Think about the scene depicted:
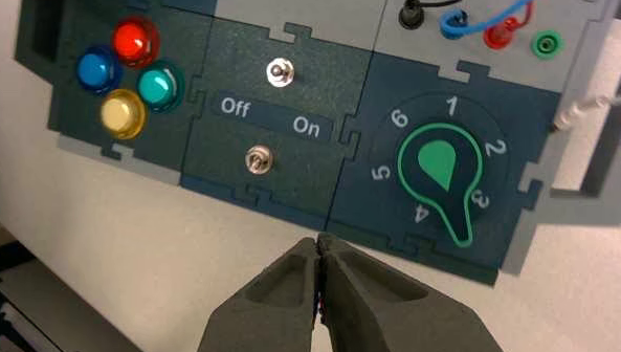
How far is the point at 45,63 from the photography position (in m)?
0.30

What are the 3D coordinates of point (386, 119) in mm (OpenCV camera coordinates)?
(43, -32, 254)

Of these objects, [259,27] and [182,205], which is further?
[182,205]

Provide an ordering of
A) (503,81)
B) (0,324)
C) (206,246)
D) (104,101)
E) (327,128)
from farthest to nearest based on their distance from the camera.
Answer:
(0,324)
(206,246)
(104,101)
(327,128)
(503,81)

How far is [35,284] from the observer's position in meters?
0.58

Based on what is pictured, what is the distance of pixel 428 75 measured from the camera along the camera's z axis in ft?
0.81

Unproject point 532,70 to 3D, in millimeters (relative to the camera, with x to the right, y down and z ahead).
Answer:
(114, -54, 234)

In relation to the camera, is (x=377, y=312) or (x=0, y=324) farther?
(x=0, y=324)

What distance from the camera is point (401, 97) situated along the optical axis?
250mm

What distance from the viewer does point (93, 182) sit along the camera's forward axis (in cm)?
40.5

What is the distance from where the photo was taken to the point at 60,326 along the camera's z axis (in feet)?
1.81

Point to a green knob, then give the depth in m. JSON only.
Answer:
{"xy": [442, 168], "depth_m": 0.230}

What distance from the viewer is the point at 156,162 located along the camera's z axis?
29.0 centimetres

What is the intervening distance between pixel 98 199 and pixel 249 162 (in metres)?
0.21

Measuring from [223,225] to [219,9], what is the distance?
0.602 ft

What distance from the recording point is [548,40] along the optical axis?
229 mm

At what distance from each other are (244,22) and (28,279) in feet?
1.73

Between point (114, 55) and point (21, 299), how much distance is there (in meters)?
0.43
